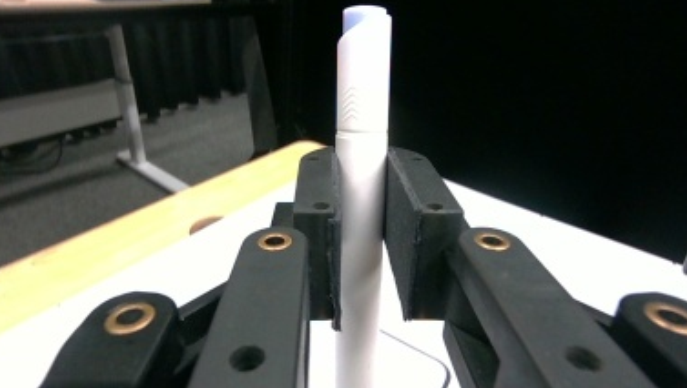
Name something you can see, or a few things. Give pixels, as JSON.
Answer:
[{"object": "pen", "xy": [361, 137]}]

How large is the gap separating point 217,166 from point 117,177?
1.326ft

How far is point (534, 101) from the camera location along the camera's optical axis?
0.630 meters

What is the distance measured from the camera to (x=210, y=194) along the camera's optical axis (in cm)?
45.4

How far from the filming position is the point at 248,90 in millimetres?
1410

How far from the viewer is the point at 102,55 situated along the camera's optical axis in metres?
1.775

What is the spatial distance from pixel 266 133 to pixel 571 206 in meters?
1.038

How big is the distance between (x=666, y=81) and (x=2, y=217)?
1784 mm

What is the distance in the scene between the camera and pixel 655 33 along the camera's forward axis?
508mm

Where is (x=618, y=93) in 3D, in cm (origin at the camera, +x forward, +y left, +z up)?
(55.3, -37.9, 13.8)

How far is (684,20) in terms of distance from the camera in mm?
487

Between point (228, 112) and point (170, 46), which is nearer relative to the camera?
point (170, 46)

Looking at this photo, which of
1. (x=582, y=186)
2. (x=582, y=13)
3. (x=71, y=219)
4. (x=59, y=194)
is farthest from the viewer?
(x=59, y=194)

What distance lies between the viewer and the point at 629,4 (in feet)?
1.689

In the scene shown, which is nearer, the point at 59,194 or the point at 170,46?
the point at 59,194

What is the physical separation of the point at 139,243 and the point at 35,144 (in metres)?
1.794

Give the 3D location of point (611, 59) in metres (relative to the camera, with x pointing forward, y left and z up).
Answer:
(0.548, -0.365, 0.184)

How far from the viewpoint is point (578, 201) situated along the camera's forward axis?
0.628 m
